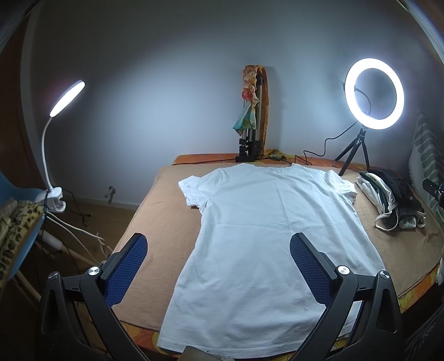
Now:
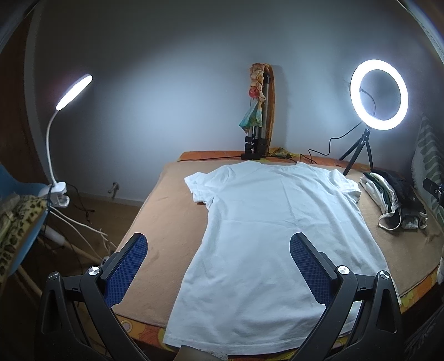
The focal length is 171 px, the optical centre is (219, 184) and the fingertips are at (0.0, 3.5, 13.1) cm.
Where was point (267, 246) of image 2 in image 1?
[261, 249]
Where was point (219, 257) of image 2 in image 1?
[212, 261]
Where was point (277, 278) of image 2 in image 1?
[270, 282]
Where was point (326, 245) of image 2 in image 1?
[321, 248]
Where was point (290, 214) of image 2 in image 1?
[283, 216]
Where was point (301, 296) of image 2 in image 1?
[294, 300]
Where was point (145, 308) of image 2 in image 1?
[139, 312]
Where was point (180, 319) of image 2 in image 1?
[173, 323]
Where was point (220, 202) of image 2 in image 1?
[213, 206]
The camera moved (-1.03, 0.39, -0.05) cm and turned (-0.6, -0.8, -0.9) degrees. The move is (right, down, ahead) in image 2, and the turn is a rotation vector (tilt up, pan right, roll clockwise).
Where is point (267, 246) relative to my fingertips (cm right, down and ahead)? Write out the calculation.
In image 1: (261, 249)
Lens distortion: small
Corrected for the turn = (261, 249) rotated by (0.6, 0.8, 0.9) degrees = (262, 248)
Shift in x = 262 - 267 = -5 px, too small to triangulate
Estimated depth ~ 27.5 cm
Right of the camera ~ 8.4 cm
Down from the camera ~ 10.7 cm
Offset = (right, down, depth) - fingertips = (8.4, 10.7, 27.5) - (0.0, 3.5, 13.1) = (8.4, 7.2, 14.4) cm
Would closing now pinch that exact spot? no
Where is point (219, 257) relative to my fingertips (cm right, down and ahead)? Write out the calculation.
In image 1: (212, 261)
Lens distortion: small
Corrected for the turn = (212, 261) rotated by (0.6, 0.8, 0.9) degrees = (213, 259)
Shift in x = 213 - 219 = -6 px, too small to triangulate
Estimated depth ~ 26.3 cm
Right of the camera ~ 0.1 cm
Down from the camera ~ 12.0 cm
Offset = (right, down, depth) - fingertips = (0.1, 12.0, 26.3) - (0.0, 3.5, 13.1) = (0.1, 8.5, 13.2) cm
Would closing now pinch that exact spot? no
